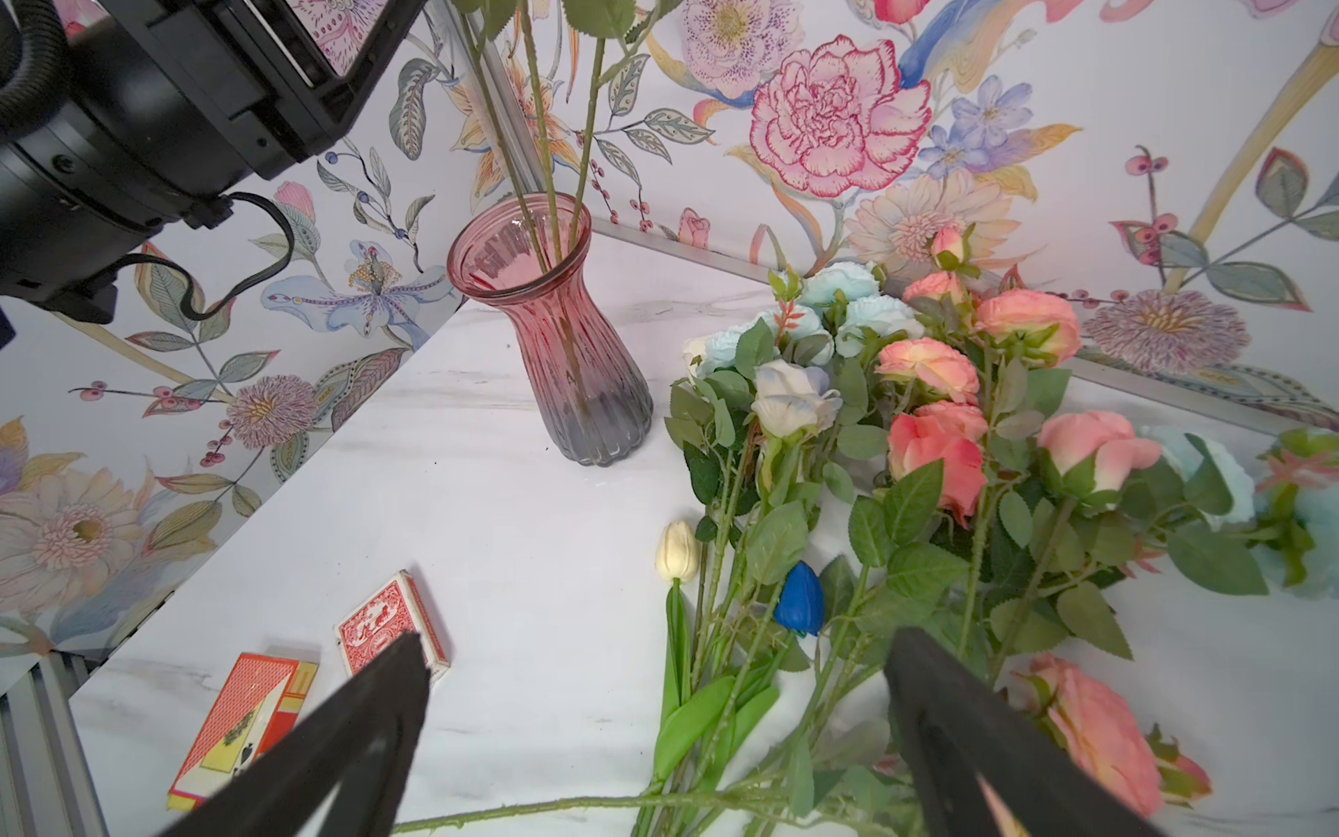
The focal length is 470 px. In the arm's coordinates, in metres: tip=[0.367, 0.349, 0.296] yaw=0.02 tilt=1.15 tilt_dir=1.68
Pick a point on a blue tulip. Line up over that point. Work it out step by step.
Blue tulip: at (797, 614)
Where the gripper would land: (741, 760)
Gap right in the image ≈ 0.047 m
Gap up in the image ≈ 0.074 m
Image right, in the arm's axes = (cos(yaw), sin(yaw)) = (cos(0.02), sin(0.02)) = (1.000, 0.020)
Image up, in the arm's axes = (-sin(yaw), cos(yaw)) = (-0.020, 1.000)
Move = gap right * image right + gap up * image up = 0.047 * (1.000, 0.020) + 0.074 * (-0.020, 1.000) = (0.046, 0.075) m
New position = tip + move = (0.367, 0.349) + (0.046, 0.075) = (0.413, 0.424) m
Length of the move = sqrt(0.046^2 + 0.075^2) = 0.088 m
Lined up to begin with (within 0.02 m)? 0.088 >= 0.02, so no
